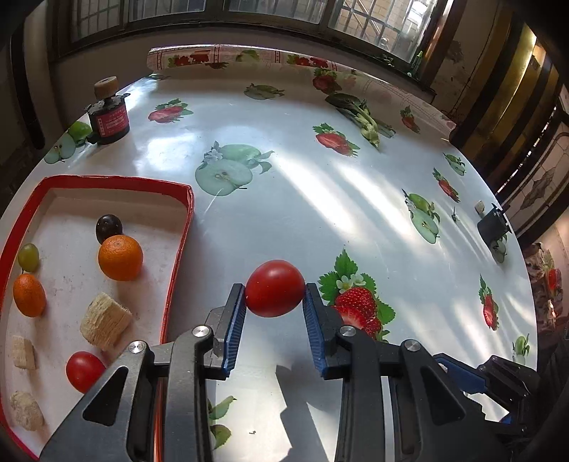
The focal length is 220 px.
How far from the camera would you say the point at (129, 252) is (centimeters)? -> 12.8
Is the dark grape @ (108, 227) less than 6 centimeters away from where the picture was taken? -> No.
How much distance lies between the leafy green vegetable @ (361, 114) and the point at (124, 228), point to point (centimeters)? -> 43.5
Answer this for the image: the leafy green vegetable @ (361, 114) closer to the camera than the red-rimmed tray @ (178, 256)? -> No.
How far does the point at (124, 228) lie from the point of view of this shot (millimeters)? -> 164
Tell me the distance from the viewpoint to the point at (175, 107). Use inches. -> 11.7
